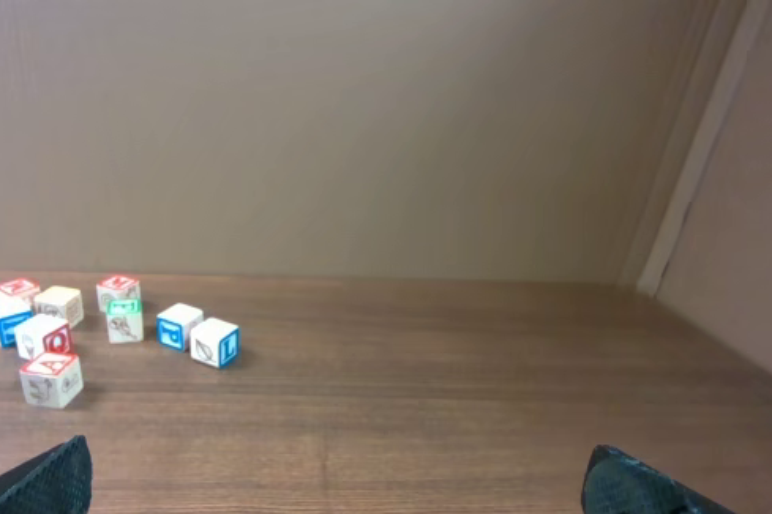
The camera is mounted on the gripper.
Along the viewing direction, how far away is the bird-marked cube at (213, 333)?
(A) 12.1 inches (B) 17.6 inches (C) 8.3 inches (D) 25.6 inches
(B) 17.6 inches
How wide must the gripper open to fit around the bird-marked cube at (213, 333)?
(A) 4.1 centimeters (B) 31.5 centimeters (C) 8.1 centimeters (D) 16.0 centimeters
(A) 4.1 centimeters
